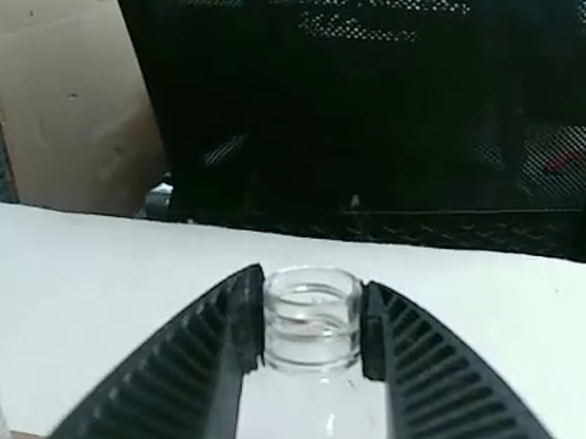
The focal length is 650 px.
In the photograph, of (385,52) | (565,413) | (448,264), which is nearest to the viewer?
(565,413)

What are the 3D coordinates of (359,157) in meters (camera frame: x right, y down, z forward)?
(0.060, -0.056, 0.589)

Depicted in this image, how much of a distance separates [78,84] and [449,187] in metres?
0.579

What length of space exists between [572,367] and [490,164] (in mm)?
290

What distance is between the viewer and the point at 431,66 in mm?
534

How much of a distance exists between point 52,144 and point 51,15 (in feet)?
0.544

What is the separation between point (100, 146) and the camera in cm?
99.8

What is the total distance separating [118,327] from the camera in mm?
345

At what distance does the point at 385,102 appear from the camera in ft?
1.831

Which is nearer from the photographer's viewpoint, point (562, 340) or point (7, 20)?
point (562, 340)

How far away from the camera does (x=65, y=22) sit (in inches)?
34.59

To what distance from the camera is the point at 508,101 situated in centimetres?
53.4

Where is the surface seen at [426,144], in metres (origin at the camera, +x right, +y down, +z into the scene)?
(0.118, -0.066, 0.569)

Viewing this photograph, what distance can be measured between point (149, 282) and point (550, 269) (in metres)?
0.234

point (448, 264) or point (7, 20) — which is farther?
point (7, 20)

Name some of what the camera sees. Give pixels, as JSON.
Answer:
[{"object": "clear bottle", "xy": [311, 416]}]

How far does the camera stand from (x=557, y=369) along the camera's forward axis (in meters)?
0.303

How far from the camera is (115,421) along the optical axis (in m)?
0.095
